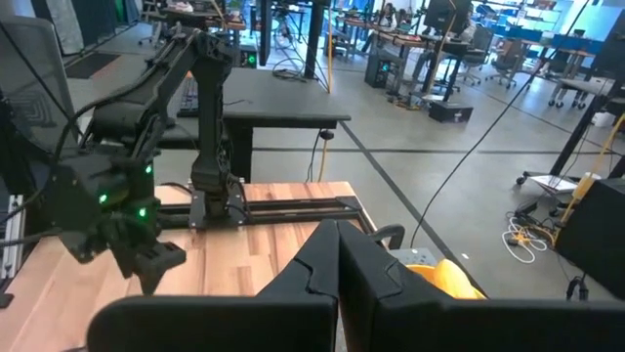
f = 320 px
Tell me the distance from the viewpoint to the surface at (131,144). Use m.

Approximately 0.39 m

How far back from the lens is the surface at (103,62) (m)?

Approximately 4.52 m

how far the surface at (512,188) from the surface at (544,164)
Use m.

Approximately 0.95 m

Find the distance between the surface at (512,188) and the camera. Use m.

Approximately 2.98 m

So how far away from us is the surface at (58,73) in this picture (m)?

Approximately 1.31 m

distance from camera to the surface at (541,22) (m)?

Approximately 5.35 m

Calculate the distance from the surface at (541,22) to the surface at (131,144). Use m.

Approximately 6.98 m

